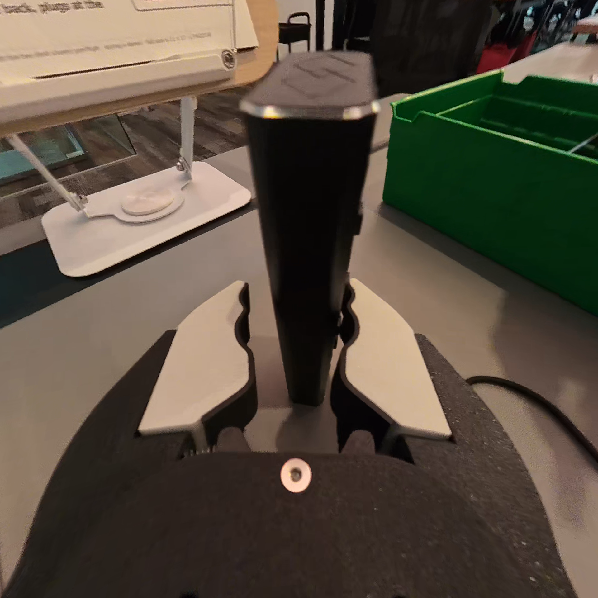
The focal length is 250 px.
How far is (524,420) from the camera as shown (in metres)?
0.160

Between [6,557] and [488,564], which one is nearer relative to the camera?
[488,564]

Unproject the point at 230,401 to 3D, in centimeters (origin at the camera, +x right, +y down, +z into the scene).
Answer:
(-1.8, 2.7, 6.7)

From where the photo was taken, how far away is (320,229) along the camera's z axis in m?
0.060

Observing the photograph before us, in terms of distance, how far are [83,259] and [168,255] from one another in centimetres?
8.5

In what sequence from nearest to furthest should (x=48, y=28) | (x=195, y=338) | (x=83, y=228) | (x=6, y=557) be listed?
(x=195, y=338) < (x=6, y=557) < (x=48, y=28) < (x=83, y=228)

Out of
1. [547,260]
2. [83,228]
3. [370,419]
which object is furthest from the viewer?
[83,228]

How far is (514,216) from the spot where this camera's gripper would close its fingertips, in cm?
20.4

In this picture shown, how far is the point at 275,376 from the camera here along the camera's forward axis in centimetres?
18.3

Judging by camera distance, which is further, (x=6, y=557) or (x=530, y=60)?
(x=530, y=60)

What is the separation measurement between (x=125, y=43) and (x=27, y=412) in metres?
0.267

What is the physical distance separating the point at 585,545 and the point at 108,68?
15.92 inches

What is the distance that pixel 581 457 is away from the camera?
0.147 metres

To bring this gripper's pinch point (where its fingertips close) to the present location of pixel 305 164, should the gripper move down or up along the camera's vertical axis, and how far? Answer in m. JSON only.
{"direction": "up", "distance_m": 0.018}

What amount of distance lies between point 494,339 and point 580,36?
187.3 centimetres

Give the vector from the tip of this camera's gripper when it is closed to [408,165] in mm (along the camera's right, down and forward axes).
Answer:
(117, -133, 122)

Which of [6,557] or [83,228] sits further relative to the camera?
[83,228]

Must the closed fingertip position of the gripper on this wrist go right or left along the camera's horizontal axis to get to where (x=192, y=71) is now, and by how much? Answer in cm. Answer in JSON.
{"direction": "left", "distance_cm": 8.2}

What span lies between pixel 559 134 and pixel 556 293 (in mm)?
227

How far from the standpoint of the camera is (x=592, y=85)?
0.269 meters

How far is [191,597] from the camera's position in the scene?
0.120 feet

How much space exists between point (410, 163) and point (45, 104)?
297mm

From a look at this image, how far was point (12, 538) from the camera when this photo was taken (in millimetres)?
132

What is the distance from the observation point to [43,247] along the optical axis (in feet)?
0.924

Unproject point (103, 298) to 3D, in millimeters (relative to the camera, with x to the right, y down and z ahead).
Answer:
(-181, 0, 232)

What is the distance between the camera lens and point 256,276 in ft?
0.804

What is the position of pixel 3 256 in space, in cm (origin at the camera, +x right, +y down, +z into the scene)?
(-32.1, -4.6, 27.3)
